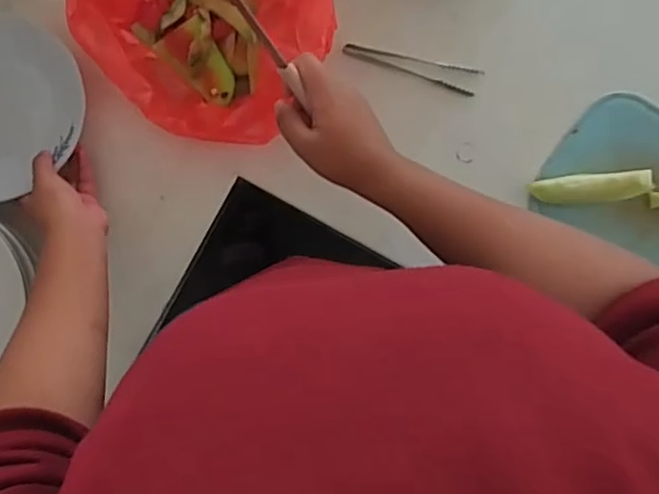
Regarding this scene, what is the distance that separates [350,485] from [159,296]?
0.472 metres

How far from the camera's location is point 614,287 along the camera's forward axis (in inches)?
17.92

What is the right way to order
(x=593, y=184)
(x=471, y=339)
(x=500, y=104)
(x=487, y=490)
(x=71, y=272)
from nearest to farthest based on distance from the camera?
1. (x=487, y=490)
2. (x=471, y=339)
3. (x=71, y=272)
4. (x=593, y=184)
5. (x=500, y=104)

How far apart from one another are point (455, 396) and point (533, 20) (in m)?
0.633

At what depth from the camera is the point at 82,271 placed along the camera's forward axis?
0.526 m

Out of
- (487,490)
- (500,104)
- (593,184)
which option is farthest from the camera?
(500,104)

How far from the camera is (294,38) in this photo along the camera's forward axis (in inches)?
23.56

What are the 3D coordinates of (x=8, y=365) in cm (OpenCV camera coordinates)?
(-24.7, 9.2, 45.2)

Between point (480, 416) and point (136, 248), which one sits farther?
point (136, 248)

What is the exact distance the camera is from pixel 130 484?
0.227 meters

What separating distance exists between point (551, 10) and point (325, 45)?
0.321 meters

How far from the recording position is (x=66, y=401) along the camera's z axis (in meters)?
0.438

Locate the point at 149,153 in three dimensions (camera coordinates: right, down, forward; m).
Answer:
(-0.200, -0.103, 0.668)

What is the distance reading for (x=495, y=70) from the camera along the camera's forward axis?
0.779 metres

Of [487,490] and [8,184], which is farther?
[8,184]

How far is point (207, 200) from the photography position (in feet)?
2.254

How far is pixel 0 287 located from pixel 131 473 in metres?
0.421

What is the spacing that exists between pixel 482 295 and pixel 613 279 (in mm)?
175

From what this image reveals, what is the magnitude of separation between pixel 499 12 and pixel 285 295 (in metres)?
0.547

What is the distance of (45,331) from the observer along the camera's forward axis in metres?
0.474

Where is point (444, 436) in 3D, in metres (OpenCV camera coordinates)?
(0.041, 0.070, 0.242)

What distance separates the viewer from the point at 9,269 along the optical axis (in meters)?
0.572

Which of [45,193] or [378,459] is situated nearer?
[378,459]
